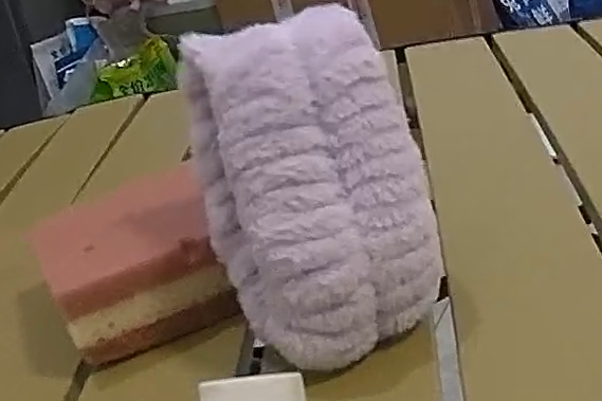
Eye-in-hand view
(1) Which way, leftward or rightward in the camera's view, must the layered pink sponge be slid to knock into the fuzzy lilac headband?
Solution: rightward
(2) With y measured downward from the top of the image, whose center has the lower y number, the layered pink sponge or the fuzzy lilac headband?
Solution: the fuzzy lilac headband
(3) In a frame centered on the layered pink sponge with image x pointing right, is the x coordinate of the fuzzy lilac headband positive or negative?
Solution: positive
